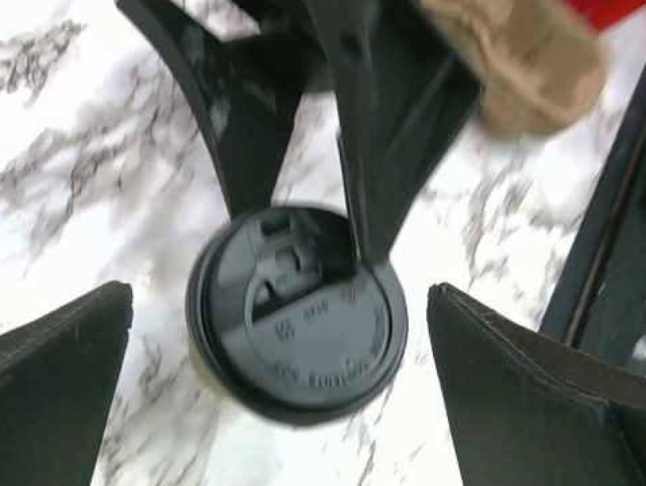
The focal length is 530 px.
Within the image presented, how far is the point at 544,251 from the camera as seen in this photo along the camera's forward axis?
0.42 meters

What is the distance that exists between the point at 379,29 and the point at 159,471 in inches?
9.35

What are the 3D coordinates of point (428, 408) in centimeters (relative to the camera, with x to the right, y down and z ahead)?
(6.7, 10.5, 34.2)

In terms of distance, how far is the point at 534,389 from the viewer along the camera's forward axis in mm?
86

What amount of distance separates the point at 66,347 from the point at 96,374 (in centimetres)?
1.8

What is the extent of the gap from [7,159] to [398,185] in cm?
22.8

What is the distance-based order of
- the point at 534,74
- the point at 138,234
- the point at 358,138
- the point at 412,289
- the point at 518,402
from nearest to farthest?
the point at 518,402, the point at 358,138, the point at 138,234, the point at 412,289, the point at 534,74

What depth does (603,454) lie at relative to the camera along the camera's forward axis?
0.220ft

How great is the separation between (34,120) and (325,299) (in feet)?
0.72

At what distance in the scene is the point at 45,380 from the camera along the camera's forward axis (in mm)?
98

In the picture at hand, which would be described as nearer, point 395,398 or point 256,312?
point 256,312

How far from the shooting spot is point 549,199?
441mm

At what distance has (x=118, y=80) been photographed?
0.33 meters

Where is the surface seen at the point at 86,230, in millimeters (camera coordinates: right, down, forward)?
(-134, -7, 294)

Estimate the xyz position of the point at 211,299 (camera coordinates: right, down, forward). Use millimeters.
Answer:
(-41, 20, 193)

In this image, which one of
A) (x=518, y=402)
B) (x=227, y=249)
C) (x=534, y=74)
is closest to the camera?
(x=518, y=402)

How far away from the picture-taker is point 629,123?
0.51 m

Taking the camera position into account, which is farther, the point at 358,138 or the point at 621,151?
the point at 621,151

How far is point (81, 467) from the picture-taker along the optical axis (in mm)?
115

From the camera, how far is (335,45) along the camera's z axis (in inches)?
6.50

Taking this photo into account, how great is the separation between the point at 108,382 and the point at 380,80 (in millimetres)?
127

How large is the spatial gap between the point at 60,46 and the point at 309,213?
224mm
